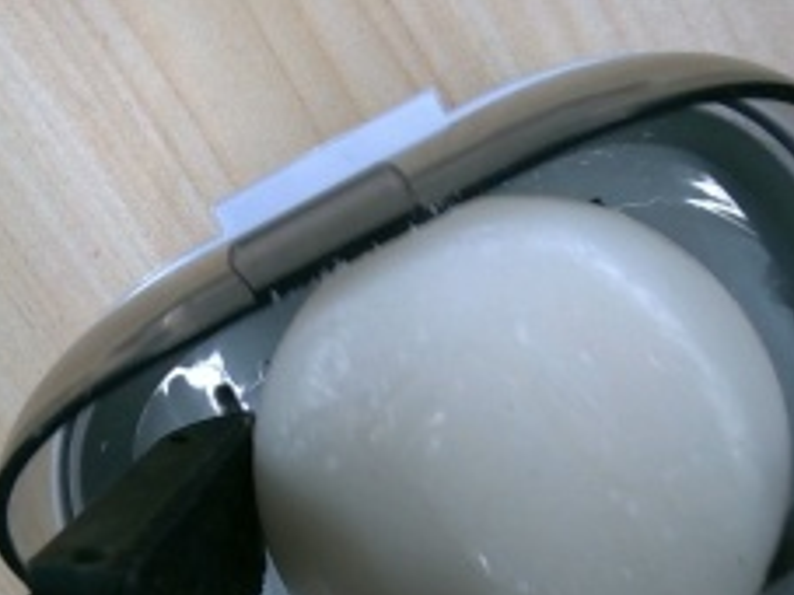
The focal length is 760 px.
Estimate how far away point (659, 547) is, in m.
0.077
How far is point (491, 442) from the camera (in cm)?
7.6
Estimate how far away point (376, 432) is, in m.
0.078
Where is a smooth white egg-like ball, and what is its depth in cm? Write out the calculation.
Location: (526, 442)
Endpoints: (291, 592), (761, 343)
Span in pixels = √((761 - 291)² + (592 - 343)²) = 532 px
Physical span ≈ 5.8 cm
Distance = focal length · physical span / span in pixels = 760 · 5.8 / 532 = 8.3 cm
